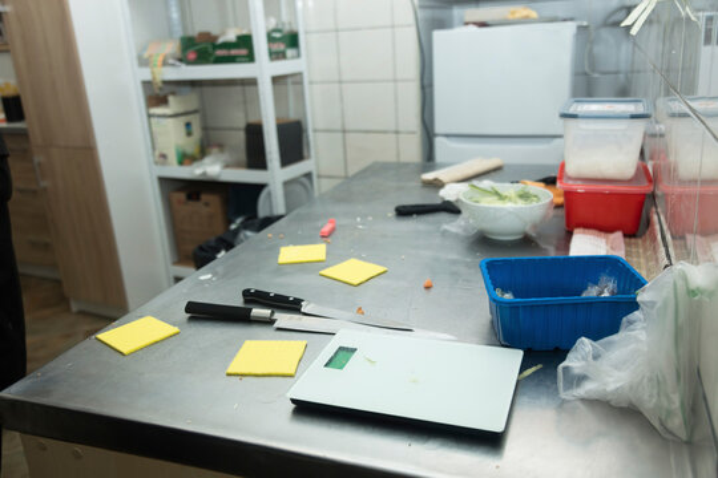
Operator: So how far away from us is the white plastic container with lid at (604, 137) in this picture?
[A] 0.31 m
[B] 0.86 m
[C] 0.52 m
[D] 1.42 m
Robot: [D]
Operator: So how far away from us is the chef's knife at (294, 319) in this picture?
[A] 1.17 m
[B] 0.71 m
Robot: [A]
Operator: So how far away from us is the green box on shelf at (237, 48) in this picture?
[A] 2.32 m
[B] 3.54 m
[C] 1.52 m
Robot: [A]
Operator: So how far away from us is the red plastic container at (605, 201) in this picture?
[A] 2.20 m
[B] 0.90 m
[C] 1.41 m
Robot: [C]
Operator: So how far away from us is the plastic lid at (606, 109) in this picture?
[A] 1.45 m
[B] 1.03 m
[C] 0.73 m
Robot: [A]
